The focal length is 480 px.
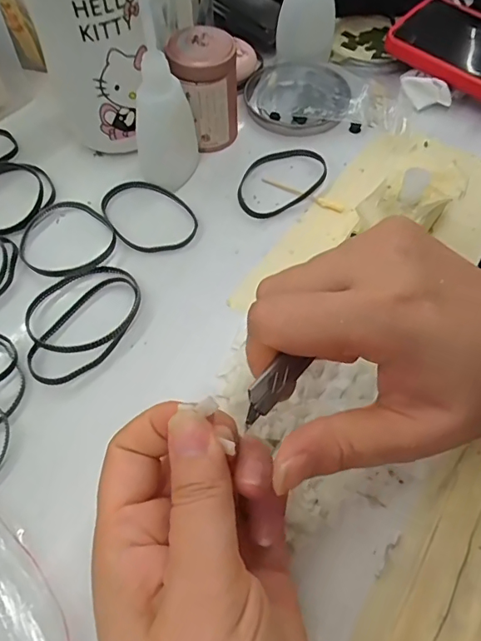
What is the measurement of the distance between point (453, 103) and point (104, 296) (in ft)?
0.988

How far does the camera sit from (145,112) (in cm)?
28.6

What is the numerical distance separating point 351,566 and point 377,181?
22.0cm

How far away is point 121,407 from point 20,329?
7.3 centimetres

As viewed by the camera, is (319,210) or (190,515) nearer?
(190,515)

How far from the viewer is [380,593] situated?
19.9 cm

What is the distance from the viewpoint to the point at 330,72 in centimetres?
37.9

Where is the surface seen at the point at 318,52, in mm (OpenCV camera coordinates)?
(61, -211, 378)

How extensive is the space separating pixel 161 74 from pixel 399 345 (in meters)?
0.213

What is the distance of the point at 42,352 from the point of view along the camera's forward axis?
253 mm

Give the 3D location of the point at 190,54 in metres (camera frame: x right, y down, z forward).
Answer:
(-0.031, -0.164, 0.294)

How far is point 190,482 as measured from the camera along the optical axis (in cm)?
15.4

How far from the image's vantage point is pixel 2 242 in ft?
0.963

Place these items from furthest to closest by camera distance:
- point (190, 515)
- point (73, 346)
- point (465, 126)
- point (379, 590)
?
point (465, 126)
point (73, 346)
point (379, 590)
point (190, 515)

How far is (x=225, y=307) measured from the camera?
276 millimetres

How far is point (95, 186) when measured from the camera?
1.149 feet

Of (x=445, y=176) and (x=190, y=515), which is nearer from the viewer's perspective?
(x=190, y=515)

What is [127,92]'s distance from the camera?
30.1 centimetres

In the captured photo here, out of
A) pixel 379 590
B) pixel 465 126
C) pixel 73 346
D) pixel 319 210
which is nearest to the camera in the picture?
pixel 379 590

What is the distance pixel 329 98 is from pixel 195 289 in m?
0.195

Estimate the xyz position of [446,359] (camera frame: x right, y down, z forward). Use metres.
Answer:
(0.068, 0.013, 0.157)

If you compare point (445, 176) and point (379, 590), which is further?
point (445, 176)

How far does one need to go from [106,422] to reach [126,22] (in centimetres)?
22.3
